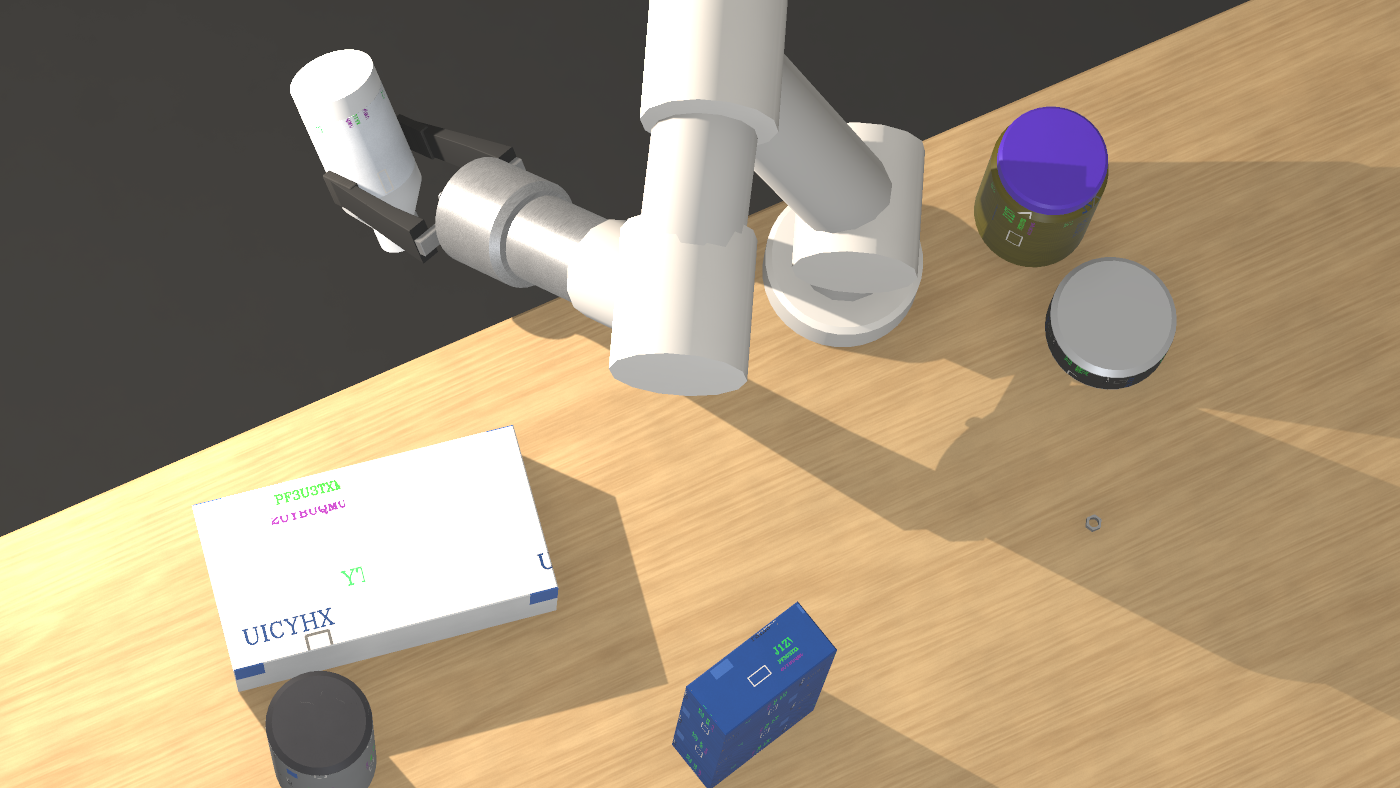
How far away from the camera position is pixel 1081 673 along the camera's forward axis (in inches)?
102.21

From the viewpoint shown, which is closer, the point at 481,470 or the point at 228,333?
the point at 481,470

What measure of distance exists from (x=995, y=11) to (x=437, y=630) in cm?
106.4

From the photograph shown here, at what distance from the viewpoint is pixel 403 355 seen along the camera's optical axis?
10.749ft

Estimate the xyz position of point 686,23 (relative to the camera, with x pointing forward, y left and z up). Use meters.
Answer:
(2.280, 0.008, 0.214)

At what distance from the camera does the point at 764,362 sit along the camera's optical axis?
2.65 m

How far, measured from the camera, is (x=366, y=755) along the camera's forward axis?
8.051 feet

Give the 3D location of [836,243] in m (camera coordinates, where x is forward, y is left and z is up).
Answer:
(2.496, -0.086, 0.095)

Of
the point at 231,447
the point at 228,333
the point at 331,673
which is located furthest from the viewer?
the point at 228,333

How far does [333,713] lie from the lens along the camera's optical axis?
2.44 metres

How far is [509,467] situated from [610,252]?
27.4cm

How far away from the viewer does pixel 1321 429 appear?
8.712ft

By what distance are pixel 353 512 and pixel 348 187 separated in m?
0.21

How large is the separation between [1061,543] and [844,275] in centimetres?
24.4

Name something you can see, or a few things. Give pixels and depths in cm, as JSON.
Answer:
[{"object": "box", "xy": [753, 695], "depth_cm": 240.3}, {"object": "can", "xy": [1110, 323], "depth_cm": 263.2}]

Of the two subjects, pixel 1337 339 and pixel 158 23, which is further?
pixel 158 23

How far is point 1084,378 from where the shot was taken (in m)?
2.64

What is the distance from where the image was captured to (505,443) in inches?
100.63
